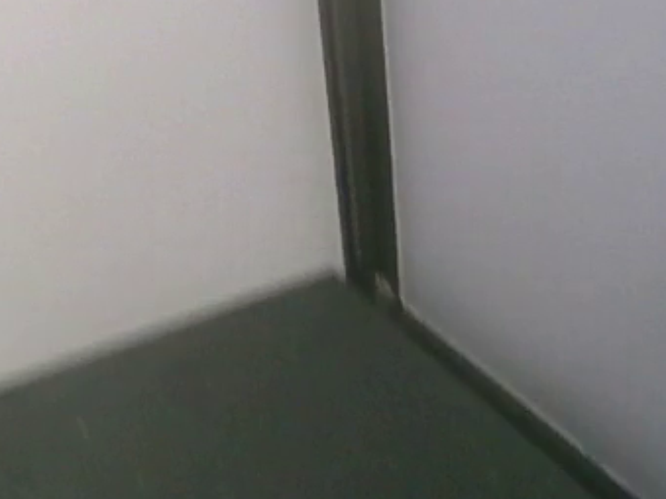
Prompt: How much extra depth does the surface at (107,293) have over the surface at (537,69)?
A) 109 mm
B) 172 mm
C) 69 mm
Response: A) 109 mm

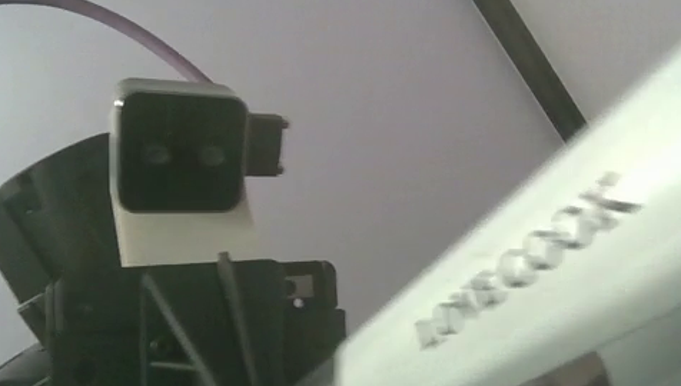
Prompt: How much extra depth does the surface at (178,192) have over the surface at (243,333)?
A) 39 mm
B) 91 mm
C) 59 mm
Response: A) 39 mm

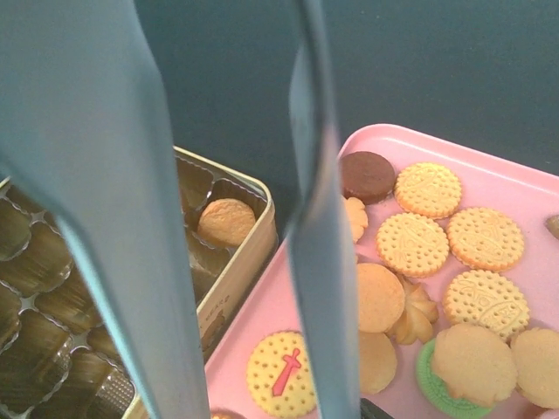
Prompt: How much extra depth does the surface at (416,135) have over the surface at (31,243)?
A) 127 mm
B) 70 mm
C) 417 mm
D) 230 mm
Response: B) 70 mm

